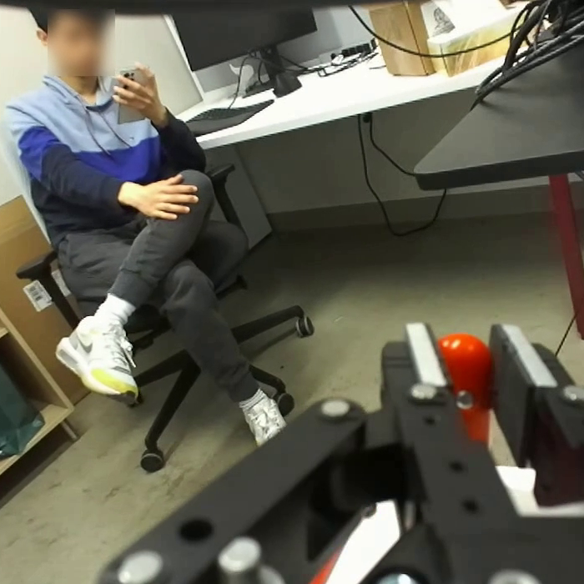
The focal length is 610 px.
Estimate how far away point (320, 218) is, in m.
3.06
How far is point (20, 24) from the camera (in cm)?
223.7
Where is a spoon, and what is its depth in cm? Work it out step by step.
Position in the image: (469, 368)
Edges: (458, 333), (489, 422)
Apparent size = sqrt((489 - 458)^2 + (422 - 333)^2) = 94 px
Actual size: about 2.6 cm
Depth = focal length * actual size / apparent size = 610 * 2.6 / 94 = 16.9 cm
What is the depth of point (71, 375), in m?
2.29
